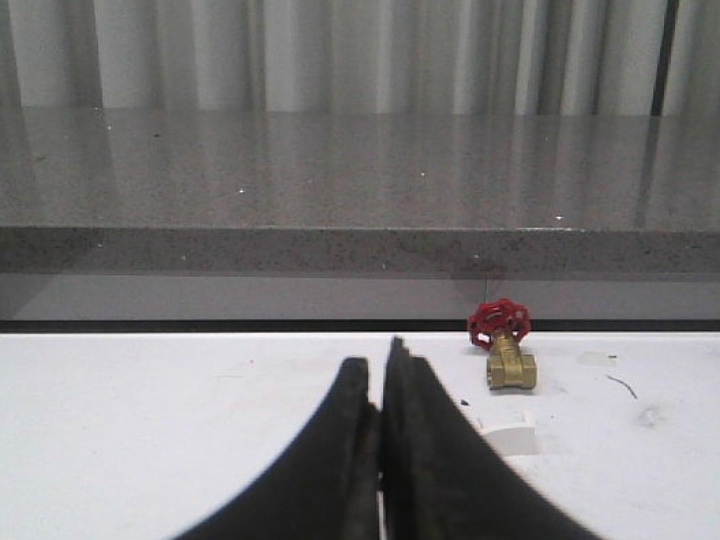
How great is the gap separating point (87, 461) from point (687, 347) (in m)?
0.466

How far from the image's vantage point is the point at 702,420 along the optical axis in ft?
1.511

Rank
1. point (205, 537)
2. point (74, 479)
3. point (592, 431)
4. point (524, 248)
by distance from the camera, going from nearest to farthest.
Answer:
point (205, 537), point (74, 479), point (592, 431), point (524, 248)

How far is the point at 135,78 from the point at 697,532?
3.171ft

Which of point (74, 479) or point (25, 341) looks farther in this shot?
point (25, 341)

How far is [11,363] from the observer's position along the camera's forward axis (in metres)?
0.541

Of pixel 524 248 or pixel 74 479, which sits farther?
pixel 524 248

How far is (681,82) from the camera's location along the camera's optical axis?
1123 millimetres

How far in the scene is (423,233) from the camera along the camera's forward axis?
0.557m

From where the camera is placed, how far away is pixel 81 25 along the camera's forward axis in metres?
1.043

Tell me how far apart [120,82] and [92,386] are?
68.6 centimetres

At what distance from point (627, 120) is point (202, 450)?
0.919 m

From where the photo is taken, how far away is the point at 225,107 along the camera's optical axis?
1.062 meters

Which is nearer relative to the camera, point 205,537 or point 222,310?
point 205,537

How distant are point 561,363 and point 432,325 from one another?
4.64 inches

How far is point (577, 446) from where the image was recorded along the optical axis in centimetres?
43.5

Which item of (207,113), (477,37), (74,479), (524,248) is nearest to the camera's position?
(74,479)

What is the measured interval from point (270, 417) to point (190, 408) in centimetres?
5.9

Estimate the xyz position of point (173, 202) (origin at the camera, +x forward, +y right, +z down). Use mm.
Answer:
(619, -170, -62)

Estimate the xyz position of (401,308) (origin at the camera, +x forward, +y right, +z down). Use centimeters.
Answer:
(59.2, 3.7, 3.4)

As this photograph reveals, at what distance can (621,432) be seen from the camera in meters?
0.449

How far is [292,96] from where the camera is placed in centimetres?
102.5

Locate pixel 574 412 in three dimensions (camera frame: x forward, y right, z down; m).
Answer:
(0.472, 0.152, 0.101)
